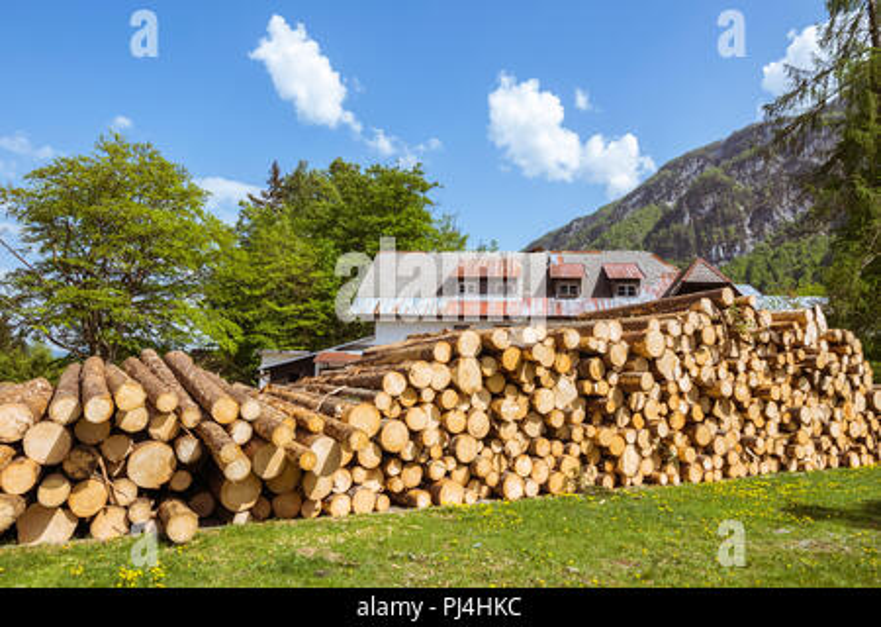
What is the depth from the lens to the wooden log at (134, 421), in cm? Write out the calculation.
Edge pixels: (114, 419), (149, 419)
True size parallel to the image plane ≈ 39.6 cm
Size in the image = 149 - 114 = 35 px
Focal length ≈ 520 px
Distance = focal length · true size / size in the image = 520 · 39.6 / 35 = 588.3 cm
